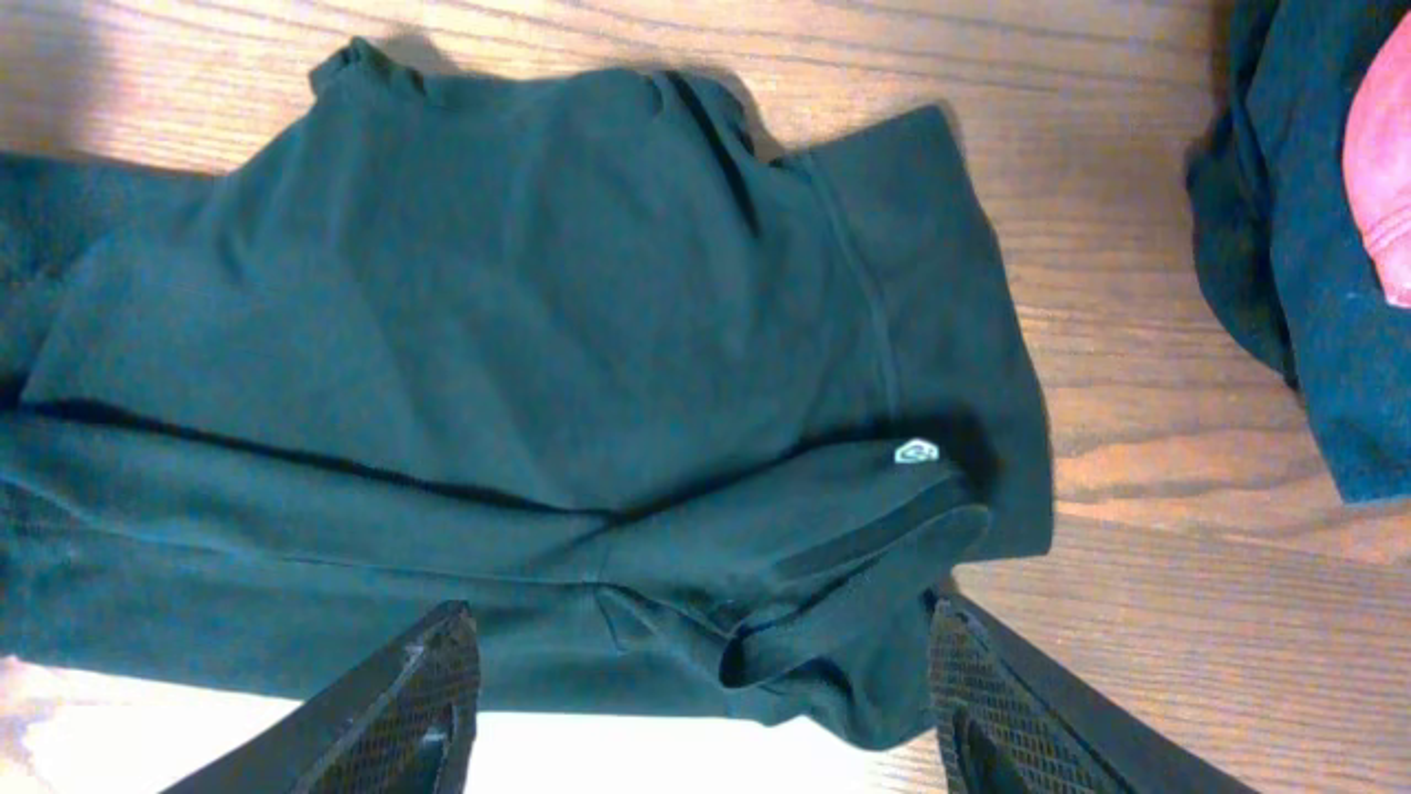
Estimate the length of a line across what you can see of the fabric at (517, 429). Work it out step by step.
True size ≈ 31.7 cm
Edges: (493, 709), (549, 80)
Size in pixels = √((549 - 493)² + (709 - 80)²) = 631 px
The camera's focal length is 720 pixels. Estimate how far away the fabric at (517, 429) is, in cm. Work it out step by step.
Distance = focal length × true size / size in pixels = 720 × 31.7 / 631 = 36.2 cm
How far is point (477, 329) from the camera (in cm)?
35.9
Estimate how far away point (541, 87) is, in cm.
37.1
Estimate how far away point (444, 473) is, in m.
0.360
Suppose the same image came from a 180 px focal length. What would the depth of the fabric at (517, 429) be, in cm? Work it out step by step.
Distance = focal length × true size / size in pixels = 180 × 31.7 / 631 = 9.0 cm
